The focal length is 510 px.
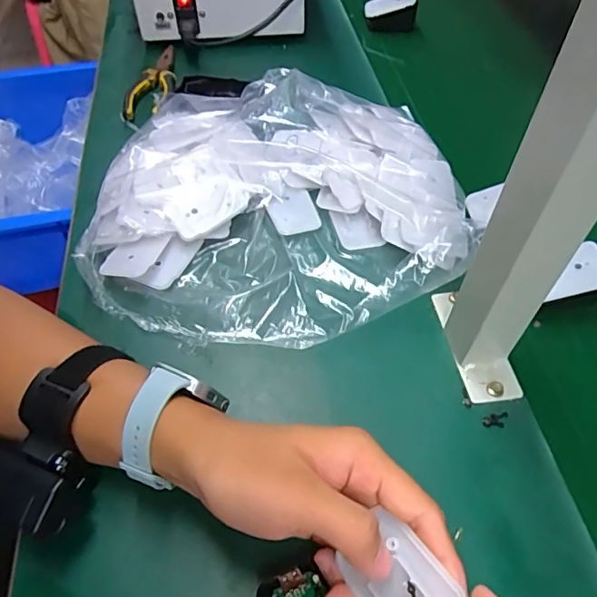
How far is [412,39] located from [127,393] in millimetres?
652

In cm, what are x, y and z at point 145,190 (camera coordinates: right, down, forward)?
(-13.4, -9.5, 44.5)

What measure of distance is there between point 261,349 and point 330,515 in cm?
18.5

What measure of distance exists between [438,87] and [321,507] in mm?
691

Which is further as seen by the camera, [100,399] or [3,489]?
[3,489]

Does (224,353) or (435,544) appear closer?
(435,544)

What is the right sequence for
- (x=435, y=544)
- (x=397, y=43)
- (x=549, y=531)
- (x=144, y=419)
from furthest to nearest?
(x=397, y=43) → (x=549, y=531) → (x=144, y=419) → (x=435, y=544)

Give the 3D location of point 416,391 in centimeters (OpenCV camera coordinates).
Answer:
(8.6, 6.7, 36.8)

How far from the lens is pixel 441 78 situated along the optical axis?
0.738 m

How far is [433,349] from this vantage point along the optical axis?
389 mm

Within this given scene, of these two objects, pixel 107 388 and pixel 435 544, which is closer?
pixel 435 544

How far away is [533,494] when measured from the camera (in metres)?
0.326

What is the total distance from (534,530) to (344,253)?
0.252 m

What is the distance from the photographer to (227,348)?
392 mm

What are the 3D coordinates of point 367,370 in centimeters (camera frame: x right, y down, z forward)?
(5.1, 5.3, 37.5)

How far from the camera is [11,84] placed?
0.853 m

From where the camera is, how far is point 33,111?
2.889ft

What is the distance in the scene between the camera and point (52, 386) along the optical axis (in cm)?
29.5

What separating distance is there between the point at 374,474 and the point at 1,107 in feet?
3.081

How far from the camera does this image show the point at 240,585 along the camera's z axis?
29.7 centimetres

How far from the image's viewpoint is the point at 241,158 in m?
0.469

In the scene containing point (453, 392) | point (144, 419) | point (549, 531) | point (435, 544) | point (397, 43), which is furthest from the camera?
point (397, 43)

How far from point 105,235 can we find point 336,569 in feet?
1.080
